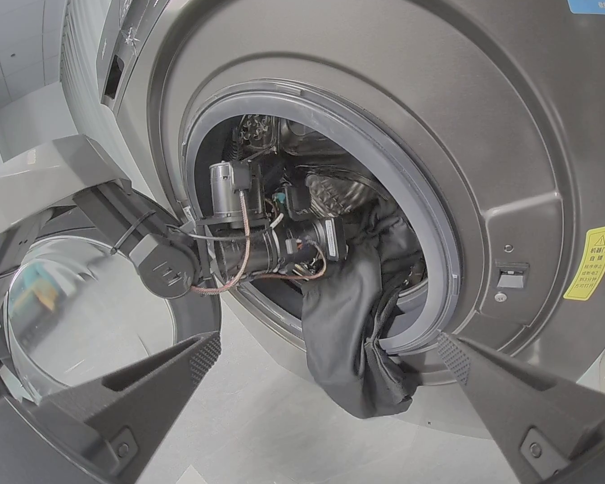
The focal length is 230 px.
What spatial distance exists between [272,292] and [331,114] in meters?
0.306

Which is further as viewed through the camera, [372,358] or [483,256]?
[372,358]

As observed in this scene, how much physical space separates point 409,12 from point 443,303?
184 millimetres

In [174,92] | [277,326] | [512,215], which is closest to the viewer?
[512,215]

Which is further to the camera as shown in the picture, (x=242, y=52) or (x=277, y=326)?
(x=277, y=326)

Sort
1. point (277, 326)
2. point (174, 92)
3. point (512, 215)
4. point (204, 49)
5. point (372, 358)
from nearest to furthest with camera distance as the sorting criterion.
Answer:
point (512, 215) < point (204, 49) < point (174, 92) < point (372, 358) < point (277, 326)

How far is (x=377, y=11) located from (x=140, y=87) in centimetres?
27.1

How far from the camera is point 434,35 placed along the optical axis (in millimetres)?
66

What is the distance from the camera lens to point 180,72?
0.169 metres

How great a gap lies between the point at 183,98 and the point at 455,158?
23.8cm

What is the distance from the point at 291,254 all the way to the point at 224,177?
100 millimetres

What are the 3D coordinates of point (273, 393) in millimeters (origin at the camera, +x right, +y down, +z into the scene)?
(-88, 429, 606)

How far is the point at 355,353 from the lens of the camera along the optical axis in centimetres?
26.3

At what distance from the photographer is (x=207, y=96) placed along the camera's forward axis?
0.567 feet

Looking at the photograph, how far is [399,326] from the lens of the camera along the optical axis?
0.778ft

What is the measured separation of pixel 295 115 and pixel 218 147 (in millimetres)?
154

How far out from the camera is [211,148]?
23.8 centimetres

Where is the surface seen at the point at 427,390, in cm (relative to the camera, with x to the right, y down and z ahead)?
(15.9, 20.1, 25.7)

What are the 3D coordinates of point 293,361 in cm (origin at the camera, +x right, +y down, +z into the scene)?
(-2.5, 27.8, 51.6)

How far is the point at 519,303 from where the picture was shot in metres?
0.119

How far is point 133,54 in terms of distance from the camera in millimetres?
175

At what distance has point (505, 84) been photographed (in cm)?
6.1

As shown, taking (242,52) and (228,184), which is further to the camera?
(228,184)
